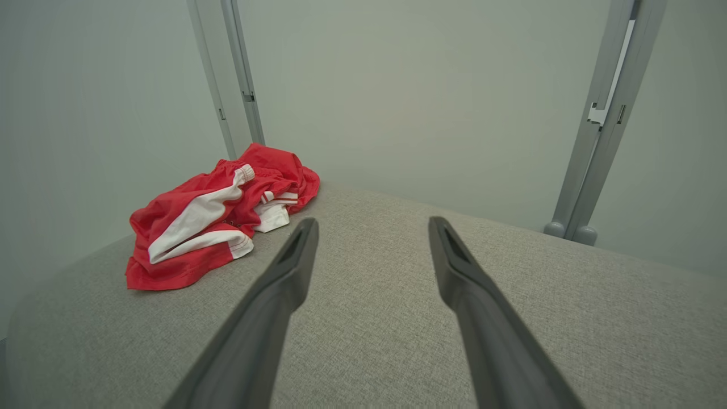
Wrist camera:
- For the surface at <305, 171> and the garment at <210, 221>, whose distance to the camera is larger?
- The surface at <305, 171>
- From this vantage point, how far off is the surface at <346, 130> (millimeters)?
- 766 mm
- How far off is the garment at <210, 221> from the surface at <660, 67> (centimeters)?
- 69 cm
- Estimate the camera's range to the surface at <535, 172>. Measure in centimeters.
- 57 cm
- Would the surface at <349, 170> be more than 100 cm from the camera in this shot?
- No
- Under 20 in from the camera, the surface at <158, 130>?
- No
